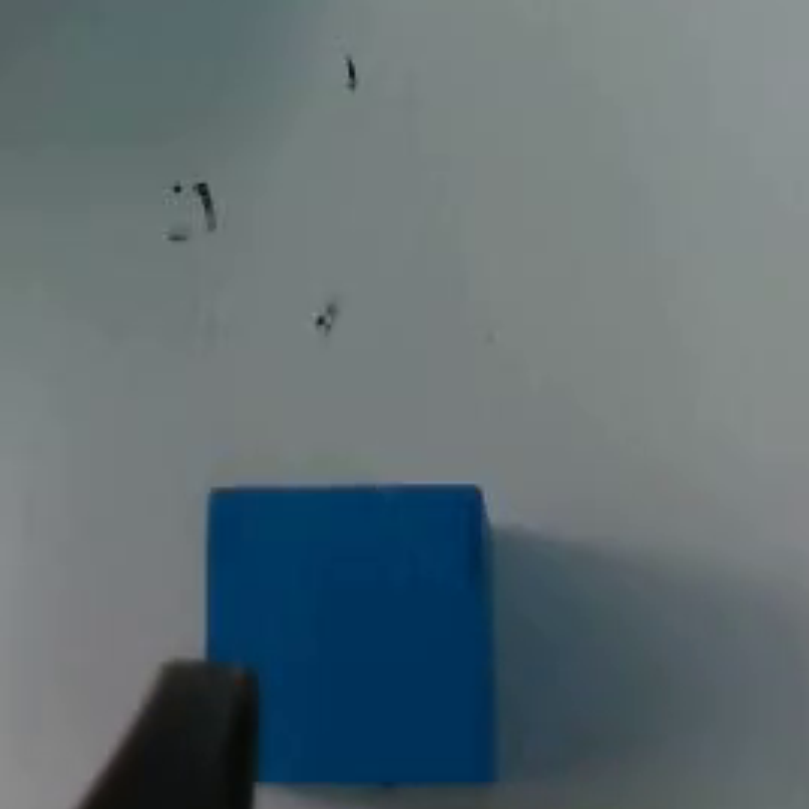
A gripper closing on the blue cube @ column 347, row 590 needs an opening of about 4.9 centimetres.
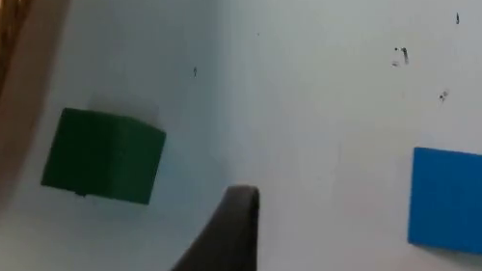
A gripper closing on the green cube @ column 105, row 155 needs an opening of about 6.7 centimetres.
